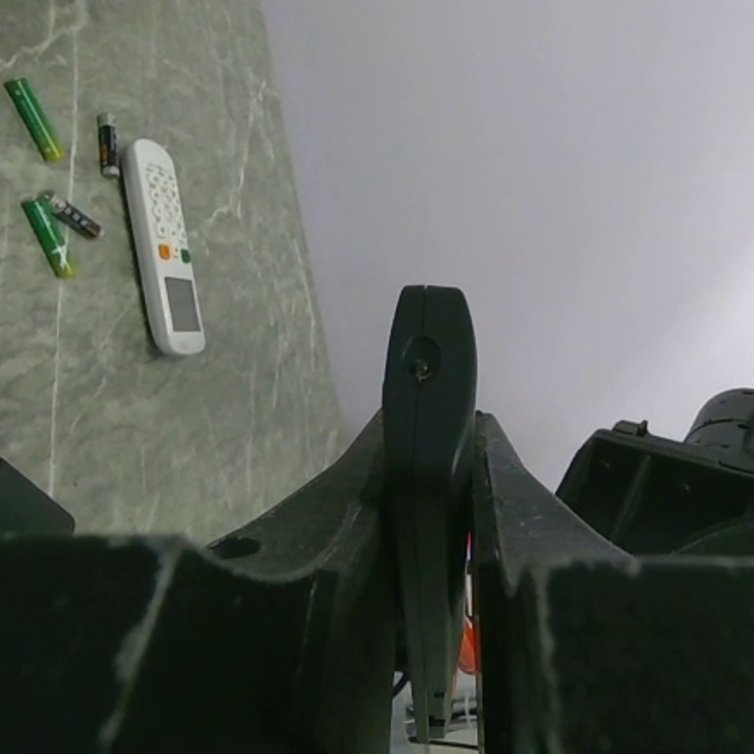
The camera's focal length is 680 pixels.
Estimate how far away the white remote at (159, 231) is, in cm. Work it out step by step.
Real span: about 14.3 cm
Endpoints: (143, 141), (181, 355)
Span in the image = sqrt((181 - 143)^2 + (355 - 141)^2) = 217 px
Distance = focal length * real span / span in the image = 680 * 14.3 / 217 = 44.8 cm
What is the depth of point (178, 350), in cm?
44.2
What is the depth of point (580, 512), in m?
0.24
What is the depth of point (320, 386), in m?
0.76
